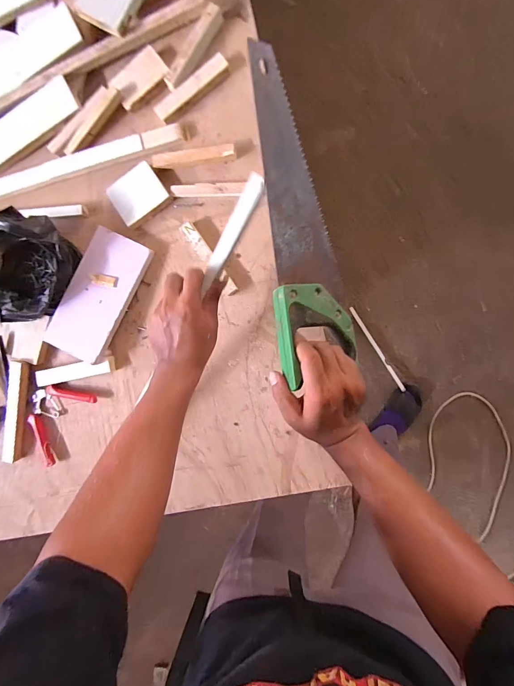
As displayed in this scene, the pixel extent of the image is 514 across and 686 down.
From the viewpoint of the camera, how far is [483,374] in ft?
3.699

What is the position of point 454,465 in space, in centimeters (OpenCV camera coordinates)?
(70.3, 43.5, 116.5)

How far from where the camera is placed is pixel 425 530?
13.58 inches

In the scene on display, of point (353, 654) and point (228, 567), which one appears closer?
point (353, 654)

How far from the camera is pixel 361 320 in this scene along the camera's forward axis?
1.208 m

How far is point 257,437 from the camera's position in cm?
56.7

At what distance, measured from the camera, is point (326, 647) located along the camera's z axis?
0.444m

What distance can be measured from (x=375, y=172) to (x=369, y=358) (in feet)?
2.292

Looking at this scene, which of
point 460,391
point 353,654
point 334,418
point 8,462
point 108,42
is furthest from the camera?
point 460,391

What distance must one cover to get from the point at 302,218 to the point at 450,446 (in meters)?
1.129

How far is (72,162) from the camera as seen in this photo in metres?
0.553

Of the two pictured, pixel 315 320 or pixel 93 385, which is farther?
pixel 93 385

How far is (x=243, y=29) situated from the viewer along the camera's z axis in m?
0.499

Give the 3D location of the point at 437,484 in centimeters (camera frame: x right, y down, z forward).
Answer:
(64.3, 50.1, 116.9)

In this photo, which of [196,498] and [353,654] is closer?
[353,654]

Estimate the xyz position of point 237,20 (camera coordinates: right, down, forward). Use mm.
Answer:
(-32, -525, 501)

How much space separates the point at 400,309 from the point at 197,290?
96.9 centimetres

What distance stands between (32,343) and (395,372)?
1095 mm

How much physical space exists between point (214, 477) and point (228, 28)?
751 mm

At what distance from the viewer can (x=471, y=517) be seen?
113.4 cm

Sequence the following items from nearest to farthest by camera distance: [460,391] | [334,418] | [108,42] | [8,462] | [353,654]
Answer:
[334,418]
[353,654]
[108,42]
[8,462]
[460,391]

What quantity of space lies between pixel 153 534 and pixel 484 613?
32.0cm

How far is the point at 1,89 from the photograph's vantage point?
53.3cm
